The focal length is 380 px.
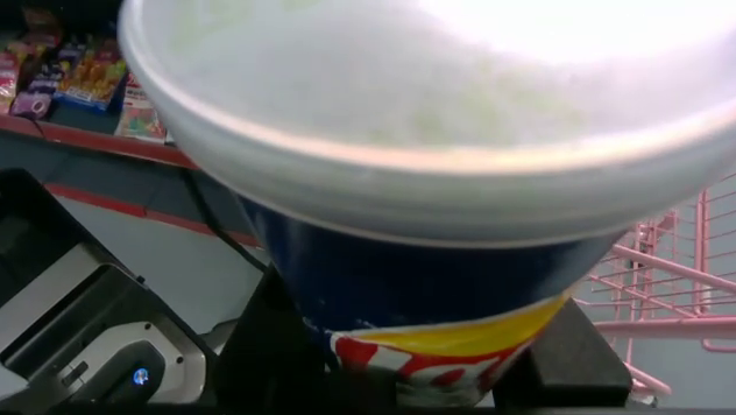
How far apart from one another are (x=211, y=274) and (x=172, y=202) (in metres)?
0.266

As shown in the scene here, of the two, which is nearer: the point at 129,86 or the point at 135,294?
the point at 135,294

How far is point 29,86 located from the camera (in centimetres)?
91.0

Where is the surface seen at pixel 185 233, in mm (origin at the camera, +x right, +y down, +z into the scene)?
(-613, 89, 1271)

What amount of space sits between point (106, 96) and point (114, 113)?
4.1 centimetres

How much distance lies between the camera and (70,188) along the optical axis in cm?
131.0

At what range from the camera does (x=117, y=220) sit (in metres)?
1.332

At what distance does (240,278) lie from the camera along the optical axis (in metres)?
1.192

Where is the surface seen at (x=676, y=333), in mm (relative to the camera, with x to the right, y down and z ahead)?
(344, 141, 425)

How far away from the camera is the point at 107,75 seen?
855 millimetres

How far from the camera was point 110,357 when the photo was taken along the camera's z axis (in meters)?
0.426

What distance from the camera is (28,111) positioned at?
0.879 meters

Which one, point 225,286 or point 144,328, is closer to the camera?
point 144,328

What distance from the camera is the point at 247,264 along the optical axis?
120.3 cm

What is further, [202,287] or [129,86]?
[202,287]

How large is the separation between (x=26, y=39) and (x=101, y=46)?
0.941 ft

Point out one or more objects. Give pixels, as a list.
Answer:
- white lid [415, 126]

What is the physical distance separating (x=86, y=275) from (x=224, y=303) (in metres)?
0.745
